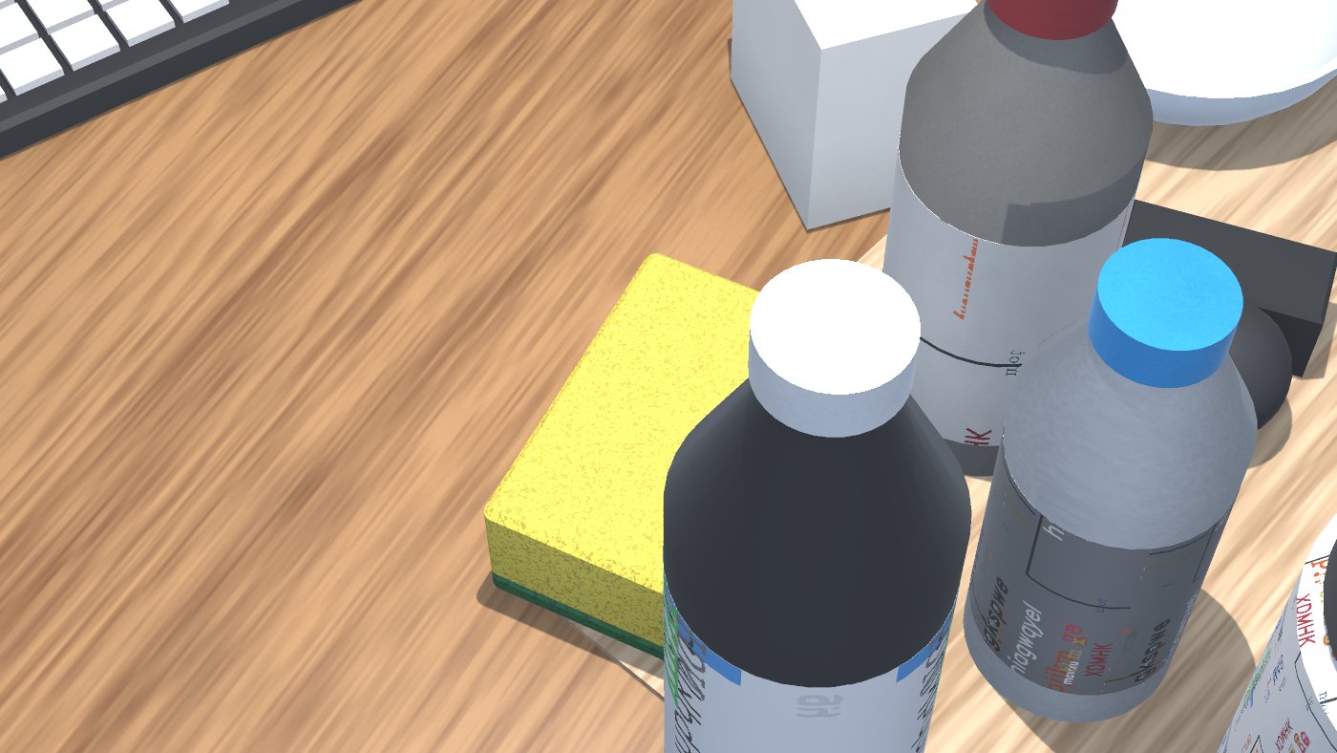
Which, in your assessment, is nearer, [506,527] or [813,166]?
[506,527]

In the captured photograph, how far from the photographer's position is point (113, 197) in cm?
64.4

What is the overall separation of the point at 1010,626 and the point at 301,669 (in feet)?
0.600

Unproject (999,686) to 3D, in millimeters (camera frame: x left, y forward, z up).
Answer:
(-85, 538, -79)

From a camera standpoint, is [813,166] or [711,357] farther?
[813,166]

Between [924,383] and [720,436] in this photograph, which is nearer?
[720,436]

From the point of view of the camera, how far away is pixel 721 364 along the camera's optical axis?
0.557m

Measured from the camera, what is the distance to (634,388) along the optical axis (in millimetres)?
552

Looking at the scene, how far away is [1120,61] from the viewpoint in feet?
1.587

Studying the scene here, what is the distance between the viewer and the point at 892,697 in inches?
16.79

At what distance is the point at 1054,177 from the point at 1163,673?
137 mm

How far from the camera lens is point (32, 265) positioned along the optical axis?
2.060ft

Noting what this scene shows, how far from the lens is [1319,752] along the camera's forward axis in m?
0.405

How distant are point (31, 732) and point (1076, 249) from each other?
28.9cm

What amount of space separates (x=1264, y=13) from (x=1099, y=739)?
0.268m

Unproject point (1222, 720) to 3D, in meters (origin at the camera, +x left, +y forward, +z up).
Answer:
(-0.141, 0.536, -0.087)

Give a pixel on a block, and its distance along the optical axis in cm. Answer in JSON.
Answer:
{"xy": [834, 92], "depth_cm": 58.7}

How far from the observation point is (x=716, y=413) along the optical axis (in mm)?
407
